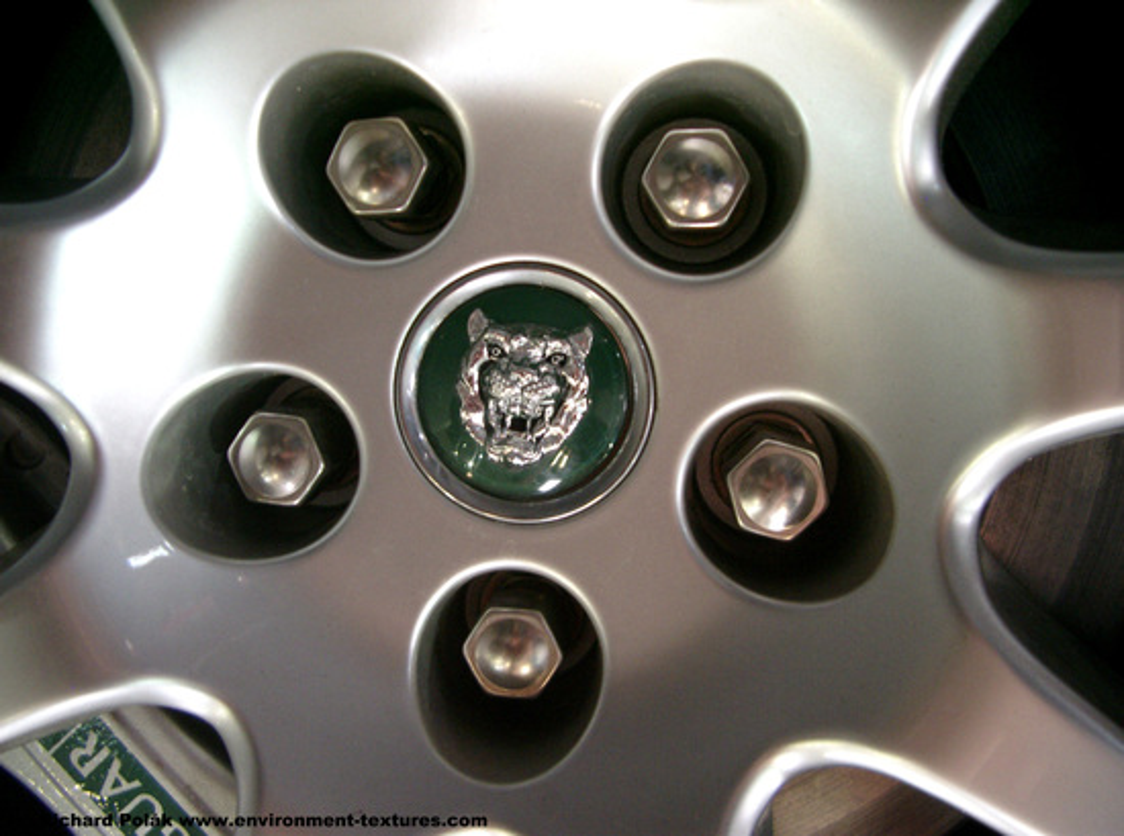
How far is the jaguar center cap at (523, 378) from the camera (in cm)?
25.7
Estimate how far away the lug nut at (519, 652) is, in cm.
27.2
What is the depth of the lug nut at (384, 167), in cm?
26.3
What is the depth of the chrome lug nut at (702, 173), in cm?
25.7
